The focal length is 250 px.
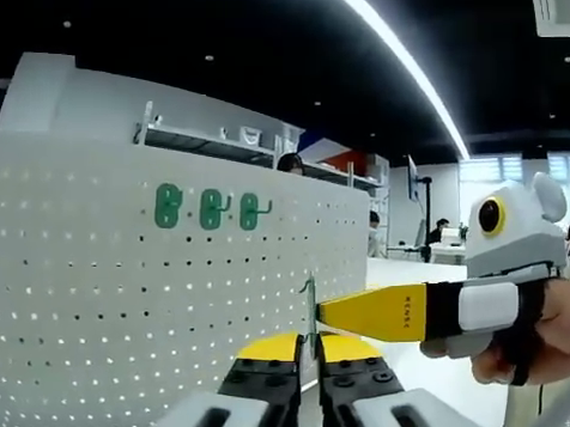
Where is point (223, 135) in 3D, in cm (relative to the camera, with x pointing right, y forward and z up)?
(-63.2, 243.3, 78.2)

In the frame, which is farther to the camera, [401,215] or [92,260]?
[401,215]

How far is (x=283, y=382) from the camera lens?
0.07 meters

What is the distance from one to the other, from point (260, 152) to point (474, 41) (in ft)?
8.96

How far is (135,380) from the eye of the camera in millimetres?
196

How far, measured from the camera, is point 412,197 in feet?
6.39

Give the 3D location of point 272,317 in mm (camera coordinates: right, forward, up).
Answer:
(-19, 330, -144)

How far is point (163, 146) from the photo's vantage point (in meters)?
2.39

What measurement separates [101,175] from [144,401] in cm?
24.9

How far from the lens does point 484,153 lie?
4260 mm

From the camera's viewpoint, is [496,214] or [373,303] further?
[496,214]

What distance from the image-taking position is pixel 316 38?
206.2cm

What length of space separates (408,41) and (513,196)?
2.74 metres

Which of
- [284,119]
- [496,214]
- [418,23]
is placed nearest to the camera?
[496,214]

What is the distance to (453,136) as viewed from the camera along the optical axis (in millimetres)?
3509

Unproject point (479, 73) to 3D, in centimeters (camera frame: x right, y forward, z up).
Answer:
(234.6, 206.1, 175.1)

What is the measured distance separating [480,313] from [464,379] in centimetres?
46.0

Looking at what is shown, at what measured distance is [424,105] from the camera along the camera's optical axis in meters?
3.09

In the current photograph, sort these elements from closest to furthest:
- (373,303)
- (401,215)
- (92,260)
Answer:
(373,303), (92,260), (401,215)

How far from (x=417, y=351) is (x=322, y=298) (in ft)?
1.07

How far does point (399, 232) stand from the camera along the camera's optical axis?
16.377 ft

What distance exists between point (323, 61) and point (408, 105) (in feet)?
5.19

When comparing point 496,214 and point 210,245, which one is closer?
point 496,214
